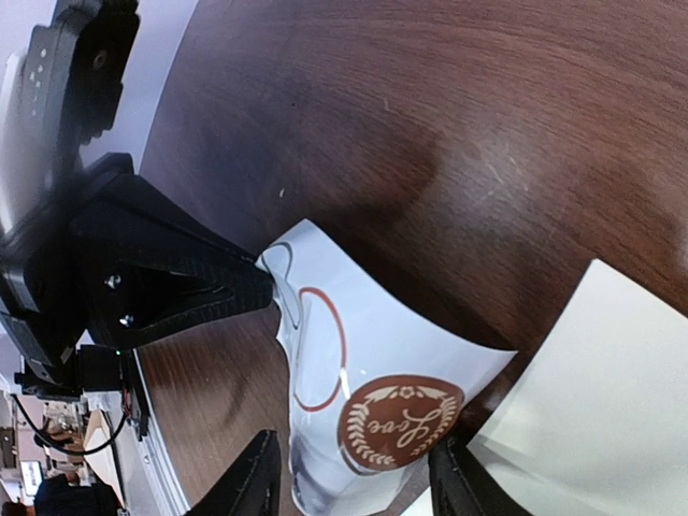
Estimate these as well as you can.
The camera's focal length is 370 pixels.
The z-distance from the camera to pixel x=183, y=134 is 29 centimetres.
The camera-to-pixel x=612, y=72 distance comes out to 7 centimetres.
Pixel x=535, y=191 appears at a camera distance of 8 centimetres.
